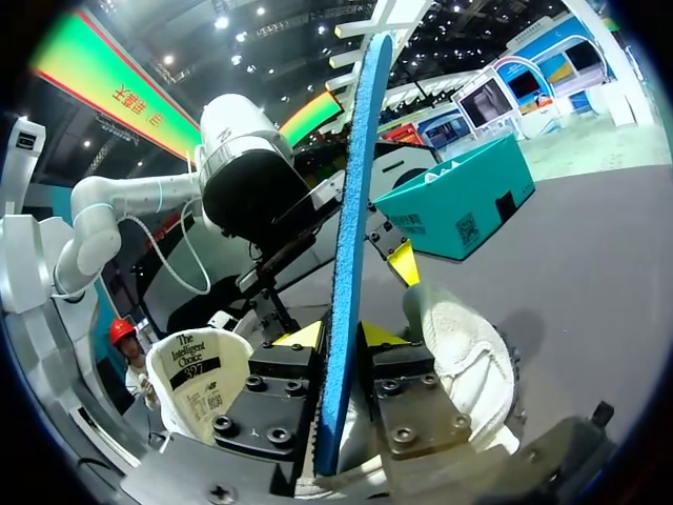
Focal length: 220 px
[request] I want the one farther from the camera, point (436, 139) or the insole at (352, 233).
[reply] point (436, 139)
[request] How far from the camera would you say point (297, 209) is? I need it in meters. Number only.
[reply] 0.17
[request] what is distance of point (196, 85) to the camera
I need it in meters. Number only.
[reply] 3.61
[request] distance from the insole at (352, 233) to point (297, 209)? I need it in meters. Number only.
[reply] 0.10
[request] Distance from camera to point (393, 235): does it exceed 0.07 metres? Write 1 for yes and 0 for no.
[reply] 1
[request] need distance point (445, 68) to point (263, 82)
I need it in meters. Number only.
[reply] 6.34
